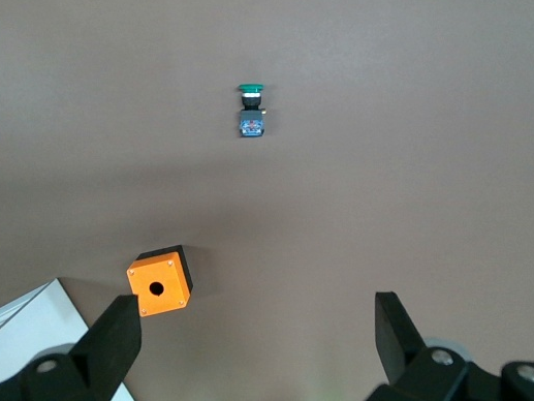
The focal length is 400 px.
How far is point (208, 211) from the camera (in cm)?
64.3
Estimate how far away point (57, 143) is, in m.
0.618
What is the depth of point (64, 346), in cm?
59.0
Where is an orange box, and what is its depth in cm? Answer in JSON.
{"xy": [159, 276], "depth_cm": 59.5}
